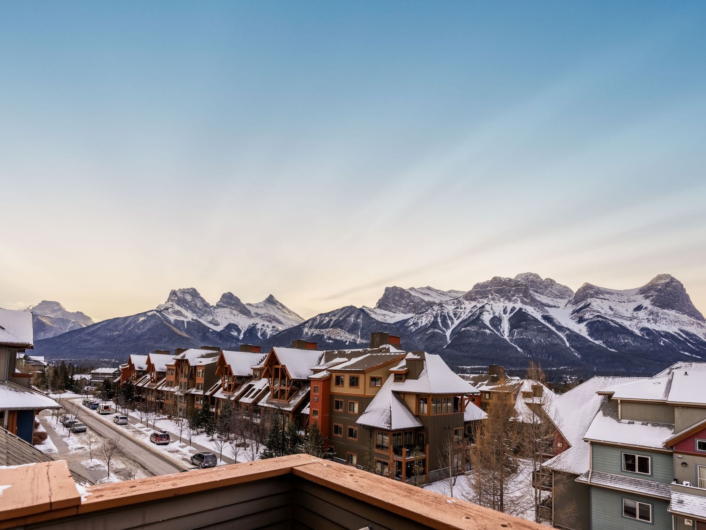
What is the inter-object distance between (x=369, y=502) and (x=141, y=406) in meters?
70.3

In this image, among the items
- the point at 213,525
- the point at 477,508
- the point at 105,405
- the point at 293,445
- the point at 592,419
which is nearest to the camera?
the point at 477,508

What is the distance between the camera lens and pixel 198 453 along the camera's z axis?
31562mm

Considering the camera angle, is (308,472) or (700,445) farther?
(700,445)

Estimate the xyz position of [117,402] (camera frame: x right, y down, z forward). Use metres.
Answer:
(-39.54, 23.04, 65.88)

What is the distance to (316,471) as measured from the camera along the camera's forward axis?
321 cm

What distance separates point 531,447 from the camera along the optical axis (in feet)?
98.2

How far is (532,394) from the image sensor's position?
30422 millimetres

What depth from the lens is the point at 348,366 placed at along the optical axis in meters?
34.3

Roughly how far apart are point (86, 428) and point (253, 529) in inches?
2163

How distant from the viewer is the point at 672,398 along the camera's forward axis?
735 inches

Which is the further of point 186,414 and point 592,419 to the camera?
point 186,414

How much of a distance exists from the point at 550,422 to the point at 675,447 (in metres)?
10.2

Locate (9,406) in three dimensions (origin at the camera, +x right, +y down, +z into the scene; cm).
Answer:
(-1495, 614, 1705)

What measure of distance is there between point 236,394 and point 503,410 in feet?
98.6

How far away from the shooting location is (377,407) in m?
30.9

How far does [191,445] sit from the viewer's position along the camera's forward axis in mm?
38969

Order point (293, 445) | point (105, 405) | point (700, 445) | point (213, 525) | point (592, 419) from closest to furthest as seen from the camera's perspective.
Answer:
point (213, 525) → point (700, 445) → point (592, 419) → point (293, 445) → point (105, 405)

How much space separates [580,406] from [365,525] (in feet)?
92.0

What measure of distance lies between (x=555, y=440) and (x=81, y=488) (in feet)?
95.0

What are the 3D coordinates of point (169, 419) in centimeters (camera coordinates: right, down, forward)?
(-2618, 2209, 5600)

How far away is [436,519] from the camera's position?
7.47 feet

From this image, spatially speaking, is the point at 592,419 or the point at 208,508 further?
the point at 592,419
